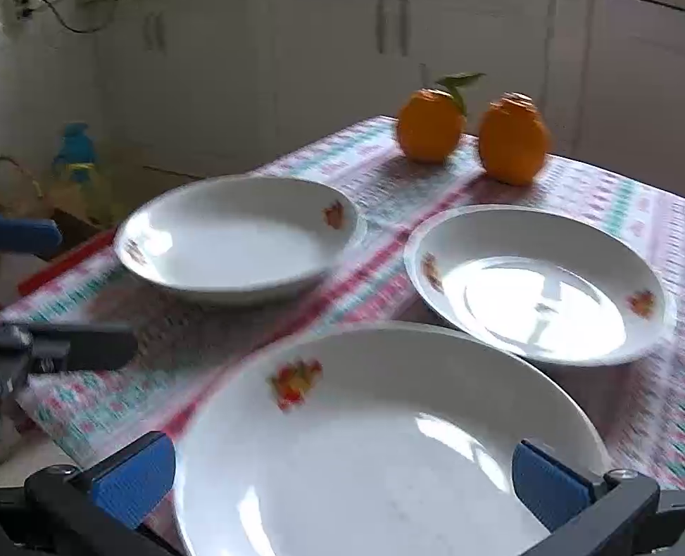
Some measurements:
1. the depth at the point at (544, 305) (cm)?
34.1
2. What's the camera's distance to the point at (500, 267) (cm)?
38.2
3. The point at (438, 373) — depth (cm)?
26.4
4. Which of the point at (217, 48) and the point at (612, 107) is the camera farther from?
point at (217, 48)
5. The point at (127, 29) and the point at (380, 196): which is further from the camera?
point at (127, 29)
